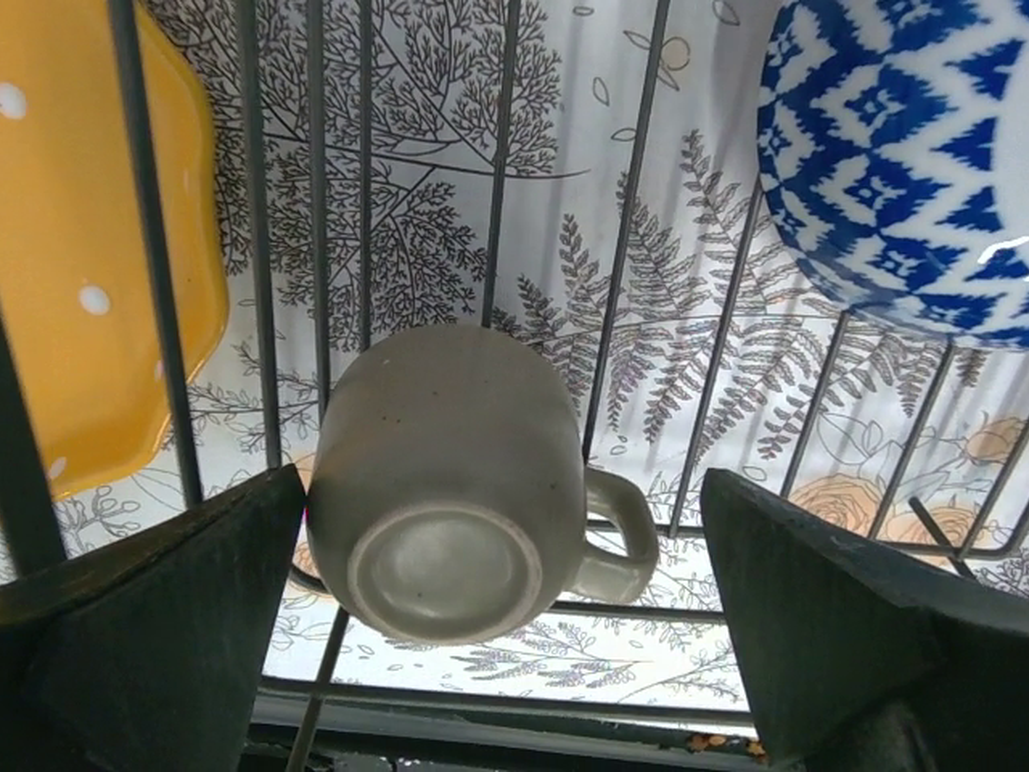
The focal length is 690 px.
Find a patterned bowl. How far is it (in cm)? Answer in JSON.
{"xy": [971, 119], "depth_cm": 11.1}
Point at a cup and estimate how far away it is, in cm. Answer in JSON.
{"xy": [457, 491], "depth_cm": 12.7}
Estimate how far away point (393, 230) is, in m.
0.187
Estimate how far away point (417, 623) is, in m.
0.138
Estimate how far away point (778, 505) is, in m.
0.113
